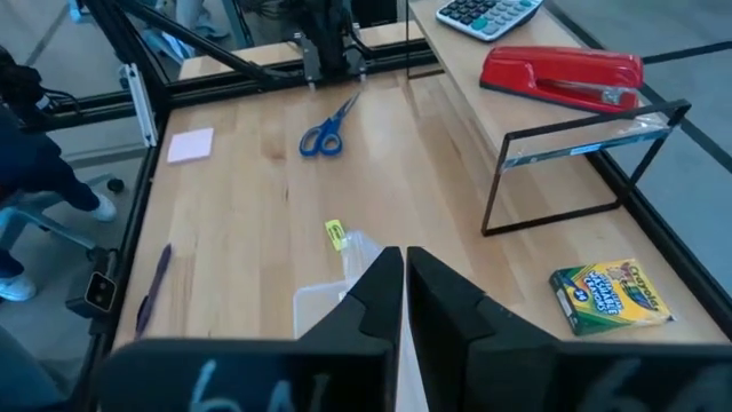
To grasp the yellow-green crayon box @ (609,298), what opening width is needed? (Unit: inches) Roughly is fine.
I'd put it at 4 inches.
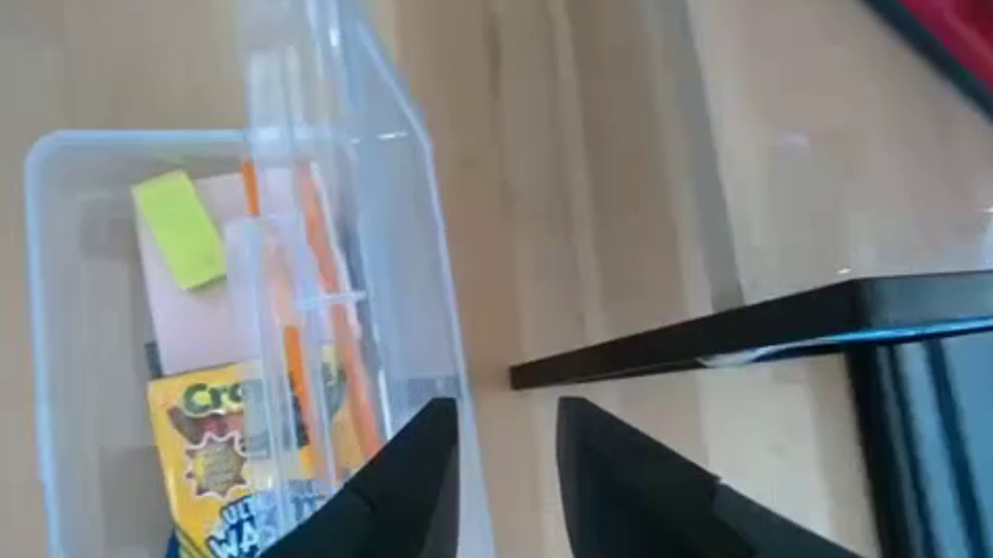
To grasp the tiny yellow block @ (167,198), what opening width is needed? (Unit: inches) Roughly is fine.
I'd put it at 1 inch.
